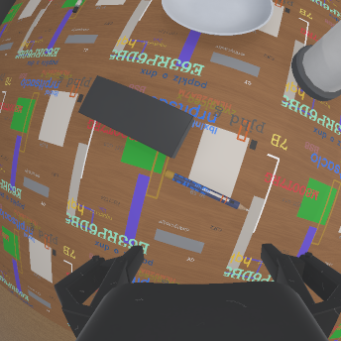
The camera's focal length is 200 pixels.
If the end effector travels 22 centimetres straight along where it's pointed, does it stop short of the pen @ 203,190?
nope
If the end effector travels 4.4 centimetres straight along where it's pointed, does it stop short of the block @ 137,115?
yep
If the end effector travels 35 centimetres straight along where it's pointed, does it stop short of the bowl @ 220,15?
nope
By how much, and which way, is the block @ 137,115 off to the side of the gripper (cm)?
7.4 to the left
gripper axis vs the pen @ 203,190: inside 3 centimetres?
yep
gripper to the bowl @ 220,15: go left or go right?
right
